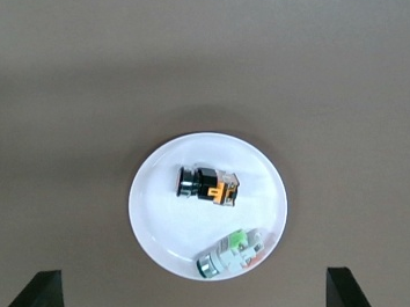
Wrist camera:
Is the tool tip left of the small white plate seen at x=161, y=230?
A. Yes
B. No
B.

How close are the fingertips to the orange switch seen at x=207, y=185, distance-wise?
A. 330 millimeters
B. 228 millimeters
A.

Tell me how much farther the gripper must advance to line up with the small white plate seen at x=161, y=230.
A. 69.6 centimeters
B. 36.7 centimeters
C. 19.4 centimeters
B.

